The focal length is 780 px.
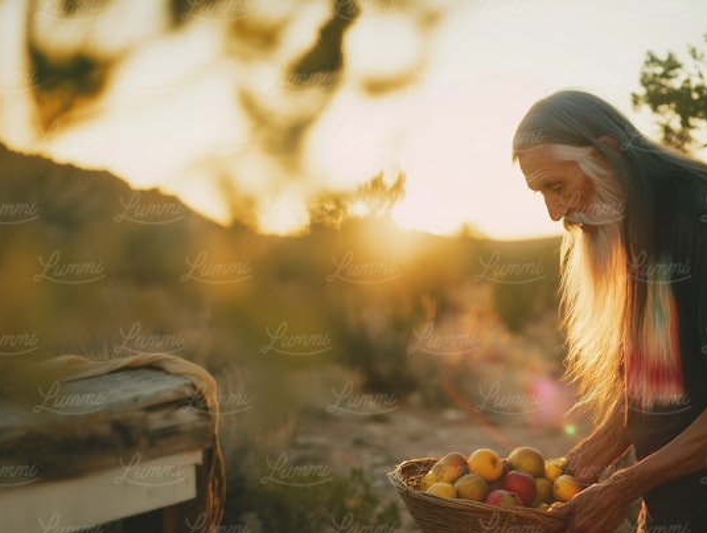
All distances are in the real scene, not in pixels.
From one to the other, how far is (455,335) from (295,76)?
4.23 metres

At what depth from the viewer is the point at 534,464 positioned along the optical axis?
2.66 m

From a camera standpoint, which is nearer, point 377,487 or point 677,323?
point 677,323

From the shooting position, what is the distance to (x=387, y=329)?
895 centimetres

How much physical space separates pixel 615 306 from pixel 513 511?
673 mm

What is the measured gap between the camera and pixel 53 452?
245 cm

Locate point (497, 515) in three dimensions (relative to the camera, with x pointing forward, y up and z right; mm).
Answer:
(2118, -676, 392)

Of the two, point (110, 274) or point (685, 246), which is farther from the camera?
point (110, 274)

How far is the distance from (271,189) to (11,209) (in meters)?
3.84

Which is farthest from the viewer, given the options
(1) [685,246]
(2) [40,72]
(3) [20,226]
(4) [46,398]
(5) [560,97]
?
(2) [40,72]

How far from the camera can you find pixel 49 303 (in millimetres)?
4225

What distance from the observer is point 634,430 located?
7.06 feet

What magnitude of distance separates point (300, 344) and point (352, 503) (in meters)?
3.83

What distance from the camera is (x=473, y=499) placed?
2444 mm

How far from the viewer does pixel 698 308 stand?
185cm

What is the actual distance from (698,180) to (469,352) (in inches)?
288

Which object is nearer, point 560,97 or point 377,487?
point 560,97

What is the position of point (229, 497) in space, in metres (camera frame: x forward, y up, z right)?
(5.31, -1.57, -0.84)

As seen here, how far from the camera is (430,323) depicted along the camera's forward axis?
9.82 meters

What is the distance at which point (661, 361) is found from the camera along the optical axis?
2026 mm

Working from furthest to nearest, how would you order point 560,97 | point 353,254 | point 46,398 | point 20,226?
1. point 353,254
2. point 20,226
3. point 46,398
4. point 560,97

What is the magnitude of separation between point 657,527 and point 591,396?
23.8 inches

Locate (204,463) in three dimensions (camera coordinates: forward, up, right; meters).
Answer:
(3.02, -0.76, -0.57)
